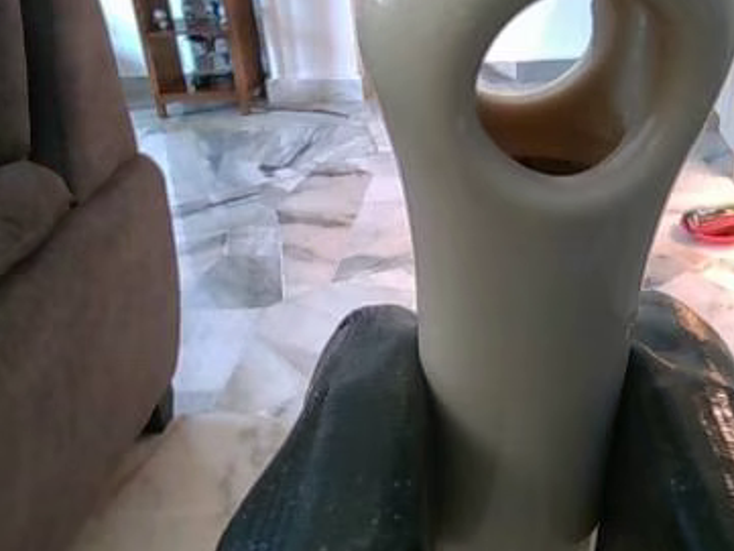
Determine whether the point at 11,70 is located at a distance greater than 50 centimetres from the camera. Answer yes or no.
Yes.
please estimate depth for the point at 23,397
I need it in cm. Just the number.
93.6
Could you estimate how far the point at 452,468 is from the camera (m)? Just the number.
0.081
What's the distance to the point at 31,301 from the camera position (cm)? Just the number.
94.5
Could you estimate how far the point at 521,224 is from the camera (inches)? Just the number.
2.6
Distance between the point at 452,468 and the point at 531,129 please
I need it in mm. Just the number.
34
